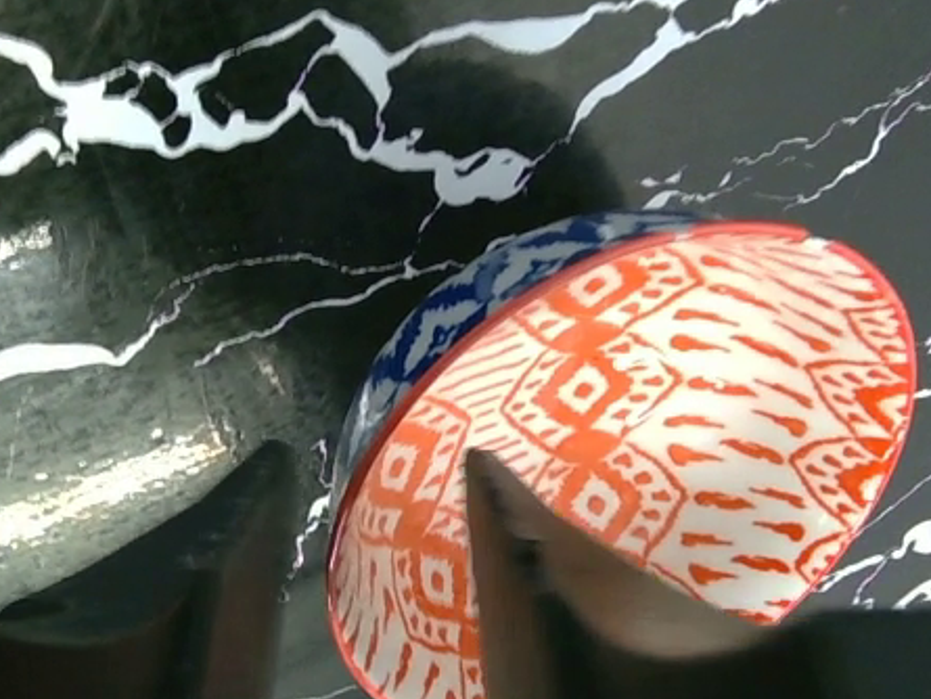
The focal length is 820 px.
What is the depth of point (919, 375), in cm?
24.4
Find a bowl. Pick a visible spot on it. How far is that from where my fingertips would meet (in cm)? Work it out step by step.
Where the fingertips would meet: at (379, 463), depth: about 14.9 cm
Bowl: at (695, 381), depth: about 16.5 cm
Forward = object depth - fingertip depth = 16.5 - 14.9 = 1.6 cm
Right of the fingertips: about 6.4 cm
Down from the fingertips: about -1.4 cm
Total distance = sqrt(forward^2 + right^2 + down^2) = sqrt(1.6^2 + 6.4^2 + (-1.4)^2) = 6.7 cm
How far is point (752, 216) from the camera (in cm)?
19.3
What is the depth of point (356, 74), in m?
0.149
